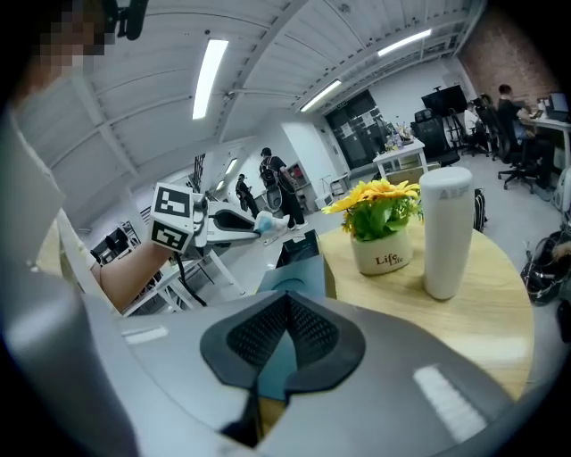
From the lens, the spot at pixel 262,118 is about 2.99 m away.
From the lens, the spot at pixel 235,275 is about 2.22 m away.
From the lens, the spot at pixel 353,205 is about 0.24 m away.
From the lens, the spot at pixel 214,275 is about 2.64 m away.
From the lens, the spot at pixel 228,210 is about 0.26 m away.
